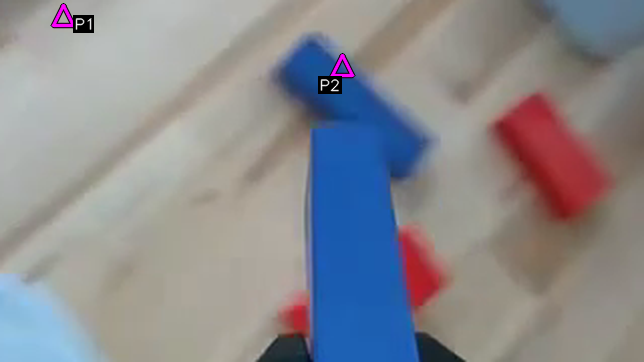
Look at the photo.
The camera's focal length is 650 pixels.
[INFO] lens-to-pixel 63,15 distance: 11.0 inches.
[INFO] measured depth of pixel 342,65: 11.9 inches.
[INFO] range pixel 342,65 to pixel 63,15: 4.8 inches.
